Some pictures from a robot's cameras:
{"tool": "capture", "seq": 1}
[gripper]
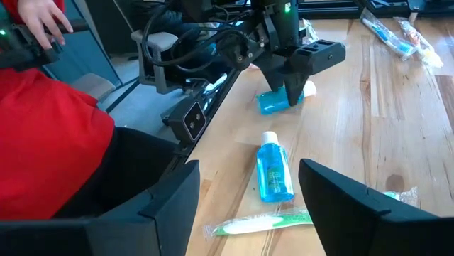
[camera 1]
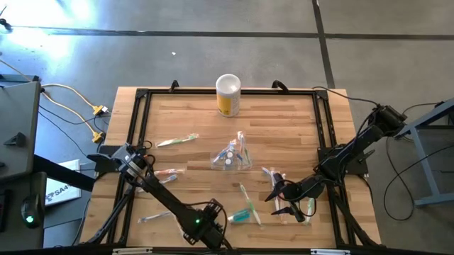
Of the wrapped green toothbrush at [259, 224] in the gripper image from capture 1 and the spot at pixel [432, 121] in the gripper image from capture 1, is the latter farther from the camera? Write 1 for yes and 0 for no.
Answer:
1
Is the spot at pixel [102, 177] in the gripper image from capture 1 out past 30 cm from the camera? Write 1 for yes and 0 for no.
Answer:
1
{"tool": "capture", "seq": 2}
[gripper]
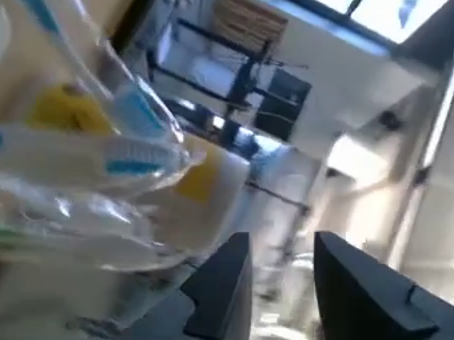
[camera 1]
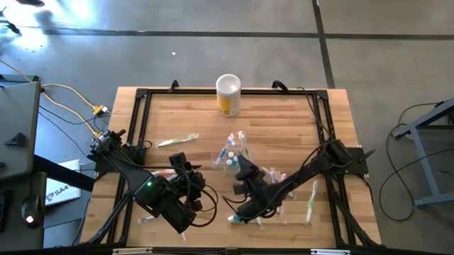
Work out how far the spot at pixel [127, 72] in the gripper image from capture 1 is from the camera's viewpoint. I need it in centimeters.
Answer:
231.1
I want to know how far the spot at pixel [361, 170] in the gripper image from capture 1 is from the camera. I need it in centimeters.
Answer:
26.4
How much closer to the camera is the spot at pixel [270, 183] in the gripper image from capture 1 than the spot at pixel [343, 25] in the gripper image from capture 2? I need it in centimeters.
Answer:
428.9
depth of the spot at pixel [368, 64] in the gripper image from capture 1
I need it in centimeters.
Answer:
40.0
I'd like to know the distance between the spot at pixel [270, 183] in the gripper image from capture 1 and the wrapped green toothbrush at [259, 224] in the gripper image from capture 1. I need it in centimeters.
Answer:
4.3
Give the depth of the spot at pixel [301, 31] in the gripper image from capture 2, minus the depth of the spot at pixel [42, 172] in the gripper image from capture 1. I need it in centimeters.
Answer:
413.3
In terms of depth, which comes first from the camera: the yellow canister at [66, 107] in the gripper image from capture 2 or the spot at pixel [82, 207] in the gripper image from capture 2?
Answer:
spot at pixel [82, 207] in the gripper image from capture 2
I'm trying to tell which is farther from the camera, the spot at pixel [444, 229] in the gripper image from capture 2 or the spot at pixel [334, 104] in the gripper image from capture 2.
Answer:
spot at pixel [334, 104] in the gripper image from capture 2
